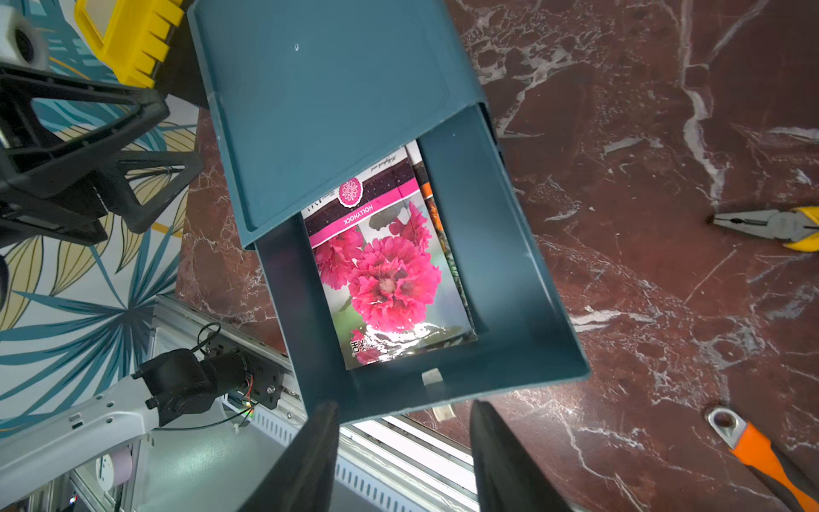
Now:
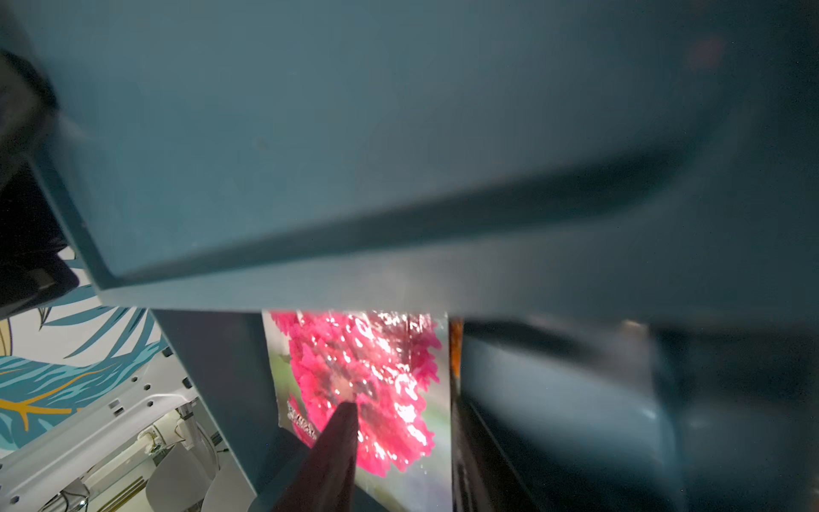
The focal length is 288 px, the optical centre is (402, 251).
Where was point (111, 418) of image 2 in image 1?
[69, 431]
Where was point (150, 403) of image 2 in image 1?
[109, 420]
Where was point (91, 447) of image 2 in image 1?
[34, 458]
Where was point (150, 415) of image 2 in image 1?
[107, 433]
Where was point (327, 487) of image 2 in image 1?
on the gripper
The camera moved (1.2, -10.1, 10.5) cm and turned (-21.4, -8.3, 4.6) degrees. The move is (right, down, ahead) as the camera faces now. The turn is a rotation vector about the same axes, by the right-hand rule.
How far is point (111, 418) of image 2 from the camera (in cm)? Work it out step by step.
Match in image 1: (69, 431)
Lens distortion: small, but non-square pixels can throw off triangulation
Depth by eye ≈ 32.4 cm
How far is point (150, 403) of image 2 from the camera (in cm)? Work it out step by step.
Match in image 1: (109, 420)
Lens distortion: small, but non-square pixels can throw off triangulation
Depth by eye ≈ 34.7 cm
